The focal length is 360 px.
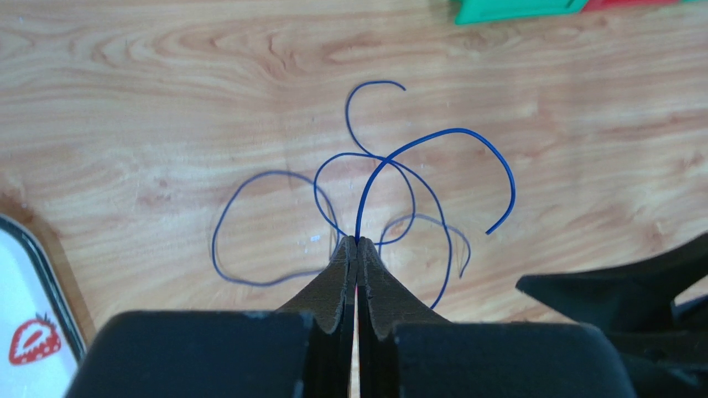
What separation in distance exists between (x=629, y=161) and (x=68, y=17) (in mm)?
532

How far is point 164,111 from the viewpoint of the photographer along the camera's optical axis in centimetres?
25.6

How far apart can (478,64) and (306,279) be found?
24.8 centimetres

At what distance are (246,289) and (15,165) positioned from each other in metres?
0.178

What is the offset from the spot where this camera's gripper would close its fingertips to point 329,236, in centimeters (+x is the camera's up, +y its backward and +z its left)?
(-1.1, -16.6, 2.5)

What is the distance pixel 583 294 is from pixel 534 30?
240mm

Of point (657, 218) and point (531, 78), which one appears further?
point (657, 218)

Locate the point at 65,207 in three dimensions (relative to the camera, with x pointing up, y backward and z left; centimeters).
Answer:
(-0.3, -25.0, 20.7)

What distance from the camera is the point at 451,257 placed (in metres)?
0.359

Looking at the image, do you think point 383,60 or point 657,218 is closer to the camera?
point 383,60

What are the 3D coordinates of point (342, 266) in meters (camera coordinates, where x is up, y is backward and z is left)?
(-0.019, -0.107, 0.005)

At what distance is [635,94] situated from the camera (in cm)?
38.8

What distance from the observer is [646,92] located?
0.392 m

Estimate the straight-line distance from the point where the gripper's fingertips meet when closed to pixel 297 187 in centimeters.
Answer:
15.9

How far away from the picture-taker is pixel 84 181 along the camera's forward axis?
0.251 metres

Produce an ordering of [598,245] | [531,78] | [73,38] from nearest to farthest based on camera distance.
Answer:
[73,38], [531,78], [598,245]

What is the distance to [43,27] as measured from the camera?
0.742 feet

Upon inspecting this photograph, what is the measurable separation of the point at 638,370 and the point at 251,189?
0.894 feet

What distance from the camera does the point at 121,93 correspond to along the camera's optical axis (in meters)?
0.246

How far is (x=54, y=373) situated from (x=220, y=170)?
0.644ft

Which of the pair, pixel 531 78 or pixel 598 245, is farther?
pixel 598 245

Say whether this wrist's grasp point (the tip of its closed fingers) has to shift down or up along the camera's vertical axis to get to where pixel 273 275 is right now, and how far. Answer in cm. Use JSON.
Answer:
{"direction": "down", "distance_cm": 4.4}

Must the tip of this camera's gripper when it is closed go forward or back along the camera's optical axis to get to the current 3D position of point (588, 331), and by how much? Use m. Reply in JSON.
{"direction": "back", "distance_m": 0.117}

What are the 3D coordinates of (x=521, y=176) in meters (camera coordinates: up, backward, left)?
(0.027, -0.364, -0.165)

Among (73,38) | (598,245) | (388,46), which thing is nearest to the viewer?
(73,38)

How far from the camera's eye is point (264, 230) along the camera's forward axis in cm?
29.7

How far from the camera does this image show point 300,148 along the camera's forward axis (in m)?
0.291
